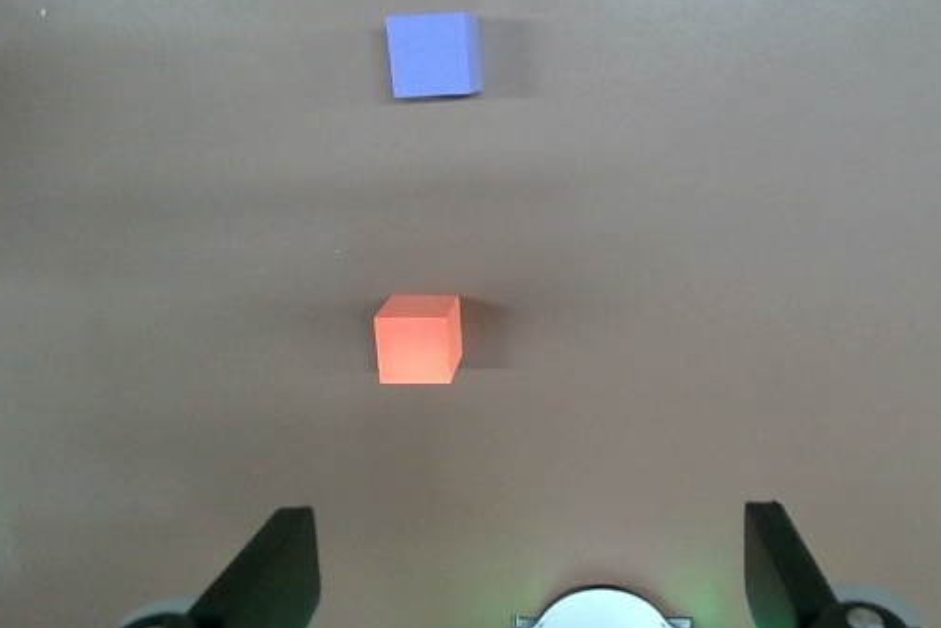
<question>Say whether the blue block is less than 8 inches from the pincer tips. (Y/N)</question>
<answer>N</answer>
